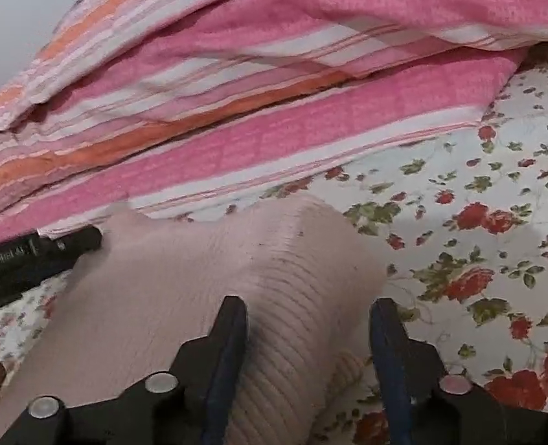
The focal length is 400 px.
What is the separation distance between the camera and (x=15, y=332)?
32.9 cm

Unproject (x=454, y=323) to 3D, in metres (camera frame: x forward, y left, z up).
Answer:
(0.151, -0.075, -0.043)

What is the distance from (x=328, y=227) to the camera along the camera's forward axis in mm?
159

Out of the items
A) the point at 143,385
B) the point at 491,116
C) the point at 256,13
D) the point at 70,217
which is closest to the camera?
the point at 143,385

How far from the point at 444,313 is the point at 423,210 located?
0.07m

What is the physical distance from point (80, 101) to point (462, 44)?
39.6cm

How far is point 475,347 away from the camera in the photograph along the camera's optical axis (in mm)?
137

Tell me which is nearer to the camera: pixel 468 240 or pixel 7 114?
pixel 468 240

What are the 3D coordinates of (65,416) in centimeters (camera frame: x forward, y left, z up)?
(7.0, 4.5, -4.1)

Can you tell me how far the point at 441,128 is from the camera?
254 mm

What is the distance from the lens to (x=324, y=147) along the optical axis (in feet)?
0.97

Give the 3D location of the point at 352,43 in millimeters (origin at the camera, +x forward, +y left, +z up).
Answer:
(280, -58, 138)

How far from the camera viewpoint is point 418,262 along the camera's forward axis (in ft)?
0.62

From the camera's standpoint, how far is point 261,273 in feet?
0.45

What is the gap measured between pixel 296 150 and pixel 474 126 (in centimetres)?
13.7

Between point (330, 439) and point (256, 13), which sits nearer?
point (330, 439)

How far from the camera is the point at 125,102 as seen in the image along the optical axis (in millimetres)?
380

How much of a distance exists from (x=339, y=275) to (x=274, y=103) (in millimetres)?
257

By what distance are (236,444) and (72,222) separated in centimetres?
42.9

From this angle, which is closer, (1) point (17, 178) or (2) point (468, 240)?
(2) point (468, 240)

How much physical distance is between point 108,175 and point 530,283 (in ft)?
1.51

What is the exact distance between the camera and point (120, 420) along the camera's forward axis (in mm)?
68

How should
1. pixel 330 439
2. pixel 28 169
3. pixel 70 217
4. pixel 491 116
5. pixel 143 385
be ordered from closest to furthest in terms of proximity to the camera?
pixel 143 385 → pixel 330 439 → pixel 491 116 → pixel 70 217 → pixel 28 169
